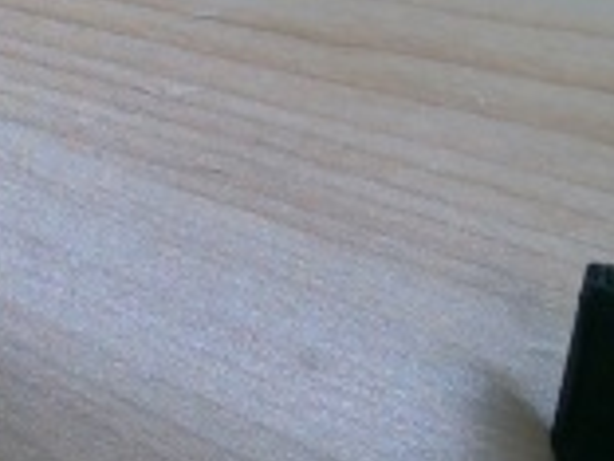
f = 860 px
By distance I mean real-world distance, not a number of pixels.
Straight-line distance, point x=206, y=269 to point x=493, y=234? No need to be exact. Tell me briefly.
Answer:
Roughly 40 millimetres in a straight line.
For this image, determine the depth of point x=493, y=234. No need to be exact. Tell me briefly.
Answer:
Estimated at 123 millimetres.
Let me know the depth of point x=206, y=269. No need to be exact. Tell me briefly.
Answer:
It's 112 millimetres away.
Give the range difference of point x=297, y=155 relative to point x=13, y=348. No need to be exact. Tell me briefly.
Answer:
I'd say 22 millimetres.
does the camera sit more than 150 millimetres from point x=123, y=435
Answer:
Nope
